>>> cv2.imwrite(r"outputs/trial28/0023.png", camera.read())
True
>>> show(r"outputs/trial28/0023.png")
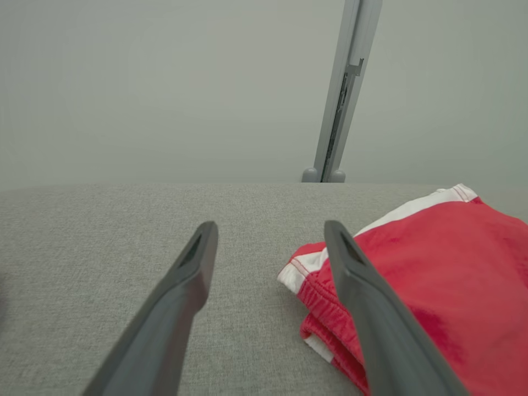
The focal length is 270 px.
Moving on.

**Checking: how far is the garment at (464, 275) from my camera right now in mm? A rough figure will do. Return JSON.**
{"value_mm": 181}

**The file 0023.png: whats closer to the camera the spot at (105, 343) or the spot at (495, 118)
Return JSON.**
{"value": "spot at (105, 343)"}

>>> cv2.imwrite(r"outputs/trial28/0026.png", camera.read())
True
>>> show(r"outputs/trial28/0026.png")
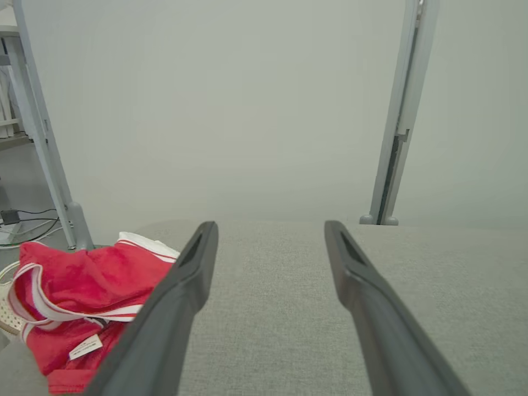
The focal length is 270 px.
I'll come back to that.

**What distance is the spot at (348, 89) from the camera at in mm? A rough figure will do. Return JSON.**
{"value_mm": 702}

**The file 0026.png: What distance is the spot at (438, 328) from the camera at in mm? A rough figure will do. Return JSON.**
{"value_mm": 265}

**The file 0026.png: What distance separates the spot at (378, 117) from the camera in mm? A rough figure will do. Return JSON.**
{"value_mm": 719}

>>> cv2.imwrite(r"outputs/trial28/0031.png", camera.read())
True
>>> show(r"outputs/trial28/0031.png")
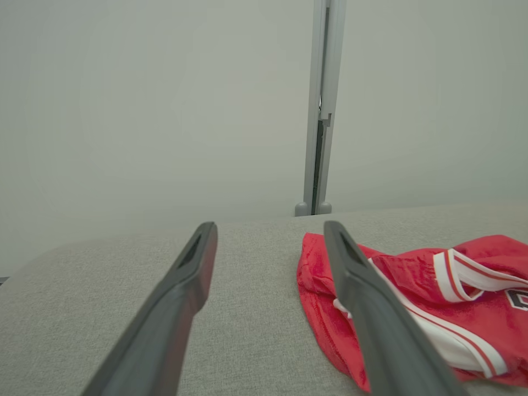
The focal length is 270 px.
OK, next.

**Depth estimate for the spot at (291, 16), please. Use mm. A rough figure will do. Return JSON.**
{"value_mm": 627}

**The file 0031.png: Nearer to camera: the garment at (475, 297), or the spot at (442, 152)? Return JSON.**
{"value": "garment at (475, 297)"}

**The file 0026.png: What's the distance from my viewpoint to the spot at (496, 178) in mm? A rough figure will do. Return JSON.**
{"value_mm": 721}

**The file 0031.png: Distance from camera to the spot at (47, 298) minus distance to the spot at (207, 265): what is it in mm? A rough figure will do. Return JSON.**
{"value_mm": 240}

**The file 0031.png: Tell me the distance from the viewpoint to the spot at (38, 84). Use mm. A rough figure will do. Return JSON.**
{"value_mm": 615}

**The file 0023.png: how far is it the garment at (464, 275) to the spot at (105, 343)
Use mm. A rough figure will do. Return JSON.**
{"value_mm": 244}

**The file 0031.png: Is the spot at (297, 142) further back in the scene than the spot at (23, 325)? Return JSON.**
{"value": true}

